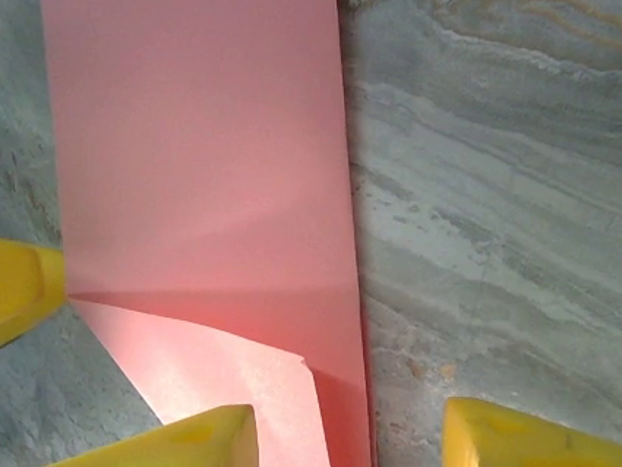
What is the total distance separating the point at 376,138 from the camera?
0.13m

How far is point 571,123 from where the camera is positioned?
10.5 cm

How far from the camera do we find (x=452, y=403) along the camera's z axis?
0.09 metres

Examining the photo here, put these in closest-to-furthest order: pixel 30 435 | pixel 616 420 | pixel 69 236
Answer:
pixel 616 420 < pixel 69 236 < pixel 30 435

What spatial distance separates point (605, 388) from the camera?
0.351 feet

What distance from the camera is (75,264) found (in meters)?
0.19

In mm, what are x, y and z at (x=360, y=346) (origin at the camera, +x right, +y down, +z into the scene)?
(12, 27, 138)

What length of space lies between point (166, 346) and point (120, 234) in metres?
0.04

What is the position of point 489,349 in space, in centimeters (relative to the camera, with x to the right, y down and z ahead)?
(3.8, 2.4, 12.0)

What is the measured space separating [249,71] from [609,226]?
9.3 centimetres

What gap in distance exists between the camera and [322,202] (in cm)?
14.0

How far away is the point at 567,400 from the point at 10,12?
0.745 ft

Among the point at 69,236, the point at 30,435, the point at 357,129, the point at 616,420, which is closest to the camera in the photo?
the point at 616,420

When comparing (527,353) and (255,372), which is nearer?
(527,353)

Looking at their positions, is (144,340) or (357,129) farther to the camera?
(144,340)

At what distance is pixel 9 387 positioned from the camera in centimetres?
24.5

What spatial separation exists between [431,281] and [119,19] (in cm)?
12.0

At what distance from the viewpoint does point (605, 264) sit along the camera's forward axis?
0.343 ft

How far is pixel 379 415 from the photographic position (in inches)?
5.44

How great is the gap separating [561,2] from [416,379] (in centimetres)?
8.5

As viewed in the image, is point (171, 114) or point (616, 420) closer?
point (616, 420)

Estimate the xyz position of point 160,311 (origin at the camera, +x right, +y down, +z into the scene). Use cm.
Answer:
(-4.3, 2.2, 16.8)

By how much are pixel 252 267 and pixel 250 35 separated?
0.196 ft
